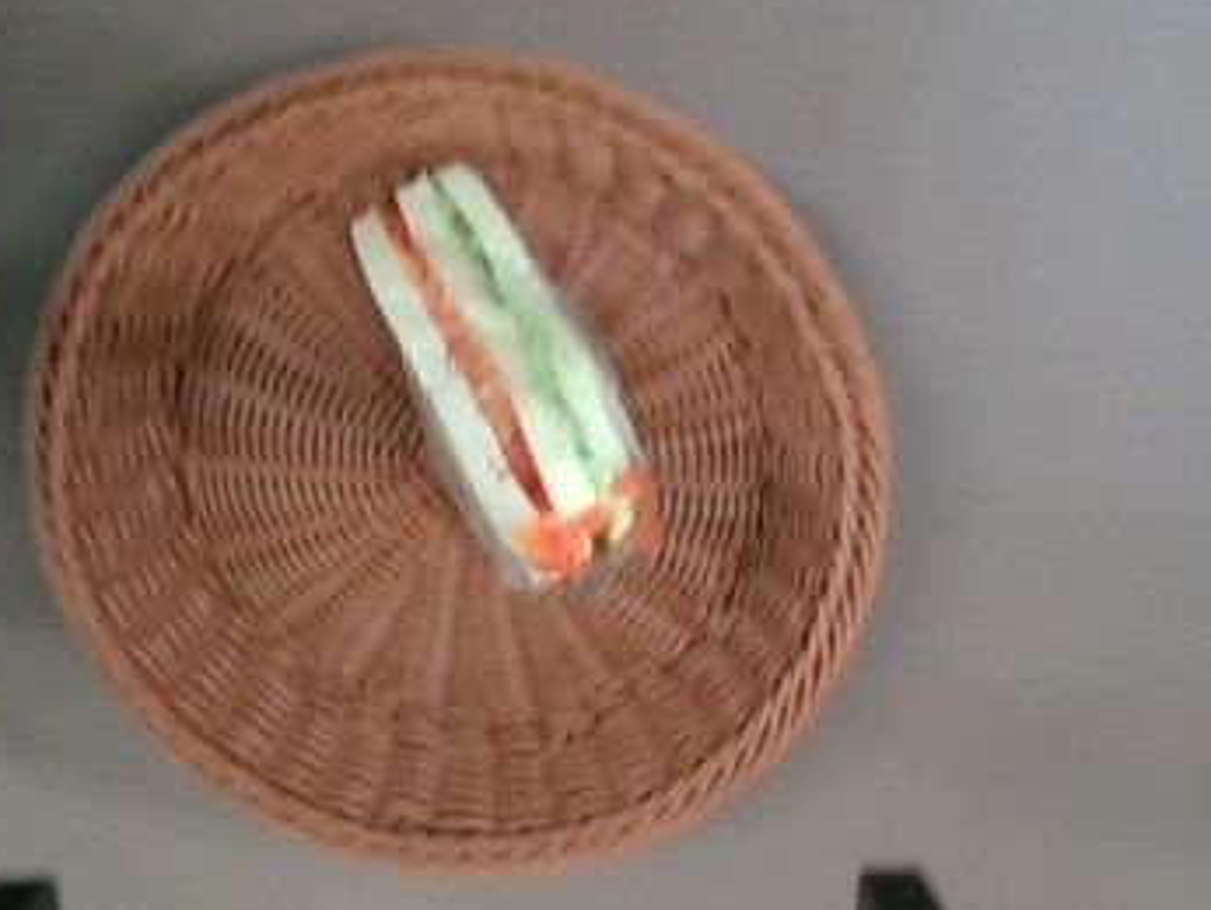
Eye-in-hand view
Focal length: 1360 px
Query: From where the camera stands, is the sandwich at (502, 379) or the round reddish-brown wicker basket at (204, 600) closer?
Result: The sandwich
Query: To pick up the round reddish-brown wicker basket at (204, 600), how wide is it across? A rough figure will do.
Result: About 291 mm
